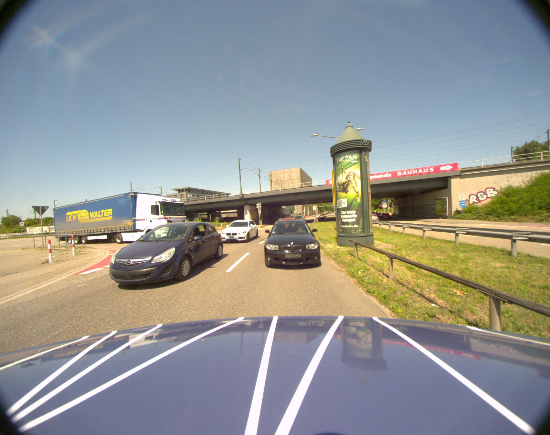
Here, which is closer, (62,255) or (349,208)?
(349,208)

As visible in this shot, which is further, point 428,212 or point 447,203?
point 428,212

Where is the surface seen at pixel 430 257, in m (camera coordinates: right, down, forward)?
(5.11, 1.25, 6.40)

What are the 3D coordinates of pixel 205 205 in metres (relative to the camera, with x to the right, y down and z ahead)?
(-18.71, -3.83, 50.95)

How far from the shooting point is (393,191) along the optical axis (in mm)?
33302

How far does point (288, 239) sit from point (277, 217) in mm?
56326

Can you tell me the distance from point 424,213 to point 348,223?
38114 millimetres

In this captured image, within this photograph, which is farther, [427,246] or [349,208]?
[427,246]

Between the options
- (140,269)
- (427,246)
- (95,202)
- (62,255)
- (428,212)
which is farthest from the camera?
(428,212)

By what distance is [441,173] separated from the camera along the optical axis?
27358mm

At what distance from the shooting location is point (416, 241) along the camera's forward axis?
9427 mm

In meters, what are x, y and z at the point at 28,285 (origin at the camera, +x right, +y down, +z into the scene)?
(-7.13, 1.89, 5.55)

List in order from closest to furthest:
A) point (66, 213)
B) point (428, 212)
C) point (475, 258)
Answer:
point (475, 258)
point (66, 213)
point (428, 212)

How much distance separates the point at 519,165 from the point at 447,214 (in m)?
8.83

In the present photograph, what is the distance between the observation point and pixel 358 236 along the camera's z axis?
7842 millimetres

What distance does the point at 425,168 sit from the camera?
1109 inches

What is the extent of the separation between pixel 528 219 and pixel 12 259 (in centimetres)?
4053

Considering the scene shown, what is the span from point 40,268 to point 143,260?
26.8 feet

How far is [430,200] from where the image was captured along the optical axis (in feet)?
111

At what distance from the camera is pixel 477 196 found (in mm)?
25978

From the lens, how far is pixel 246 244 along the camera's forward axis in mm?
12177

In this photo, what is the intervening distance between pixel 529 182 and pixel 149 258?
1423 inches

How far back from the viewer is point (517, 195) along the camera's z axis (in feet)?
70.7
